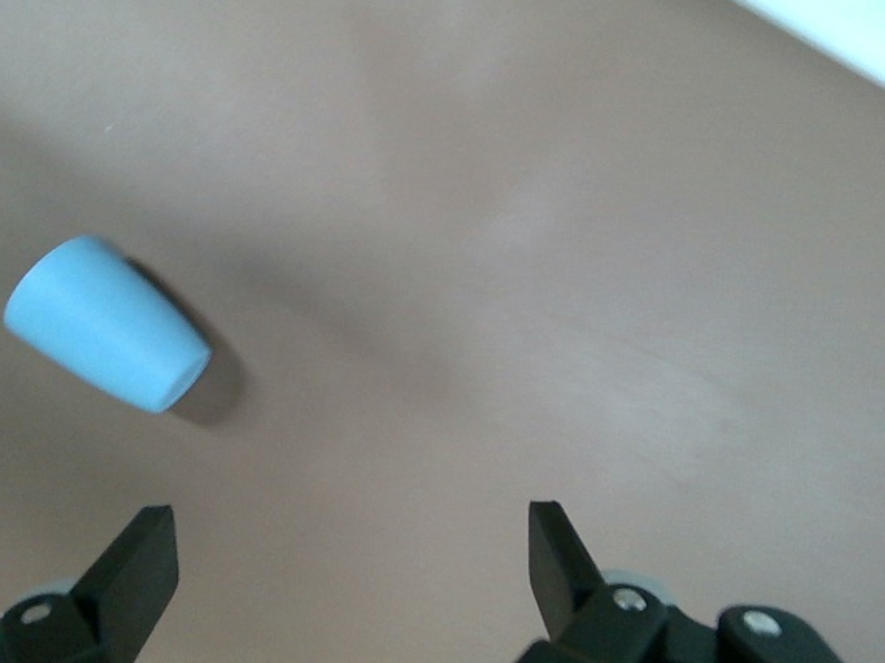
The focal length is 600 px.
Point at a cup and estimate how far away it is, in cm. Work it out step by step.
Location: (107, 324)
Opposite edges: (31, 269), (196, 379)
Apparent size = √((196 − 31)² + (379 − 269)²) = 198 px
Actual size ≈ 11.8 cm
Distance = focal length × actual size ÷ apparent size = 600 × 11.8 ÷ 198 = 35.8 cm
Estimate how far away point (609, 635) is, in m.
0.095
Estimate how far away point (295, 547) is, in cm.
41.3
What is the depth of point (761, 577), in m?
0.381
